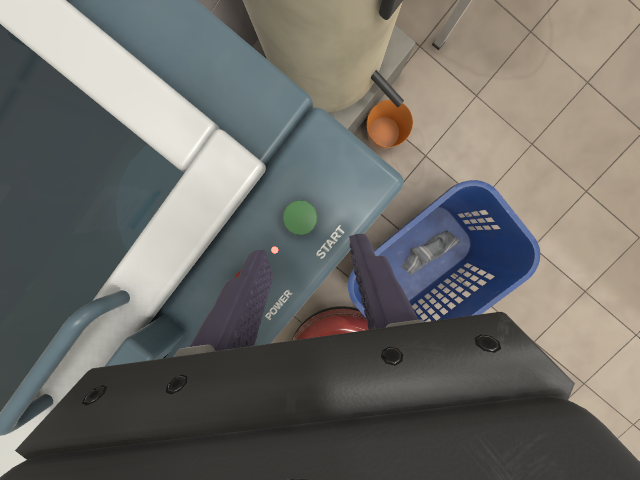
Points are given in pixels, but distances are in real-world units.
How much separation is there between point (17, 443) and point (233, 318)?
304mm

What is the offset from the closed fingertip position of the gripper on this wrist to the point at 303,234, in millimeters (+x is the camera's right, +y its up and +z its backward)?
(-7, 14, -48)

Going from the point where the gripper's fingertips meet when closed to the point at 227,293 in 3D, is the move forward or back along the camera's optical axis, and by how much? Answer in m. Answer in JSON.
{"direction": "back", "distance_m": 0.040}

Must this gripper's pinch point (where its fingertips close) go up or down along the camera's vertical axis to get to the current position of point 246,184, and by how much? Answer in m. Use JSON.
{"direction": "up", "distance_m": 0.052}

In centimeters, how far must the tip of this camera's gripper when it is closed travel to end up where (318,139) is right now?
10.1

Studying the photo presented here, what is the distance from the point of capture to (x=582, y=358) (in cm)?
109.8

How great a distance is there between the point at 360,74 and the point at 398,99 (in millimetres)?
157

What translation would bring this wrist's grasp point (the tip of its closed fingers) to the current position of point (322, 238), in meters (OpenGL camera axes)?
(0.008, 0.011, -0.054)

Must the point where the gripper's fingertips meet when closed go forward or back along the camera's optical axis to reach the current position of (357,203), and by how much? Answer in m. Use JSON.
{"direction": "forward", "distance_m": 0.050}

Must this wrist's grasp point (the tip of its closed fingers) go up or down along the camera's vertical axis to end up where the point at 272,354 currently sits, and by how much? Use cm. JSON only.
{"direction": "down", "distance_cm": 1.8}

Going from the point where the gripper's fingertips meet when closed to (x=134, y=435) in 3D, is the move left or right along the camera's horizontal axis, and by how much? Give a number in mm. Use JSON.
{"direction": "left", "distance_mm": 31}

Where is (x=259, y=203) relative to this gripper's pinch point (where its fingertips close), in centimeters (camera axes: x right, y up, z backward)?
(-4.4, 4.0, -5.3)

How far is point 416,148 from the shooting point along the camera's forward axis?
3.389 ft

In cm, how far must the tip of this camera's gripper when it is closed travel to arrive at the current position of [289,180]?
7.9

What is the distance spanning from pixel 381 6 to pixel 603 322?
149.8cm

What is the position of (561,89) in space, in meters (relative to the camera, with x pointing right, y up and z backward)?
(0.955, 0.595, -0.986)

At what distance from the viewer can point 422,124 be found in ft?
3.35

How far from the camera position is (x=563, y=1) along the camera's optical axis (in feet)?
3.12

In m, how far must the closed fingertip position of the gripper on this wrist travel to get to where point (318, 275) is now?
0.06

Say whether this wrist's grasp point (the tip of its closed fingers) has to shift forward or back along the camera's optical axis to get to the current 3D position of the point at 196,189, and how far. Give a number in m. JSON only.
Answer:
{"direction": "forward", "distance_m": 0.037}
